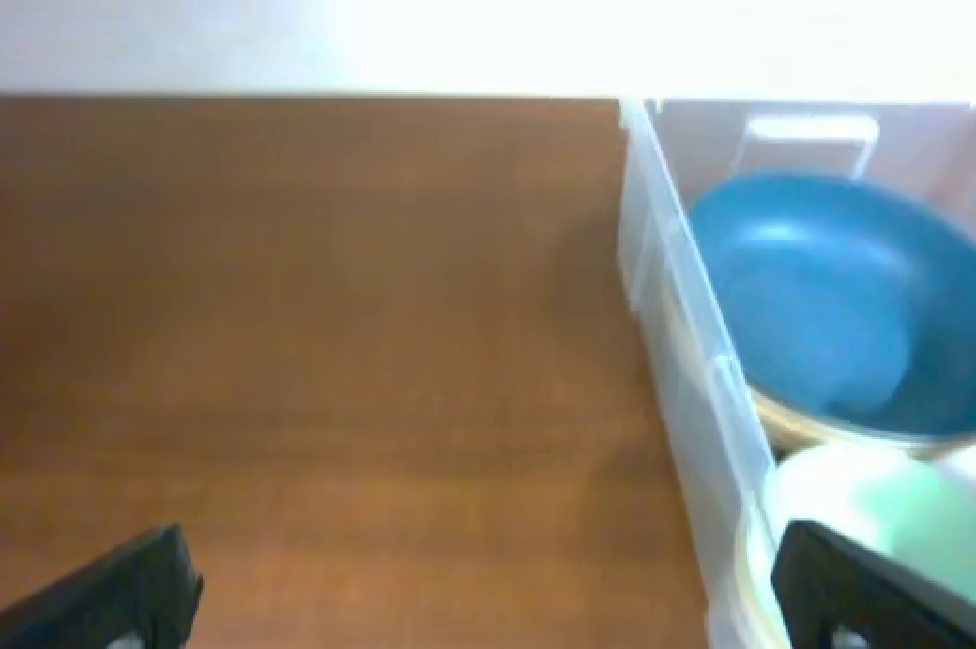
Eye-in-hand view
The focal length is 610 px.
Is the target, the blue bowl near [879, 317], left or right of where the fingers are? right
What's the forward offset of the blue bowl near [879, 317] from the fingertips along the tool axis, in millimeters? 292
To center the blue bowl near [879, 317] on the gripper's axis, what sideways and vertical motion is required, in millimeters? right by 254; down by 90
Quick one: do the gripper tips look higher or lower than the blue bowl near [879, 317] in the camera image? lower
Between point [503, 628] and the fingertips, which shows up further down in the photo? point [503, 628]
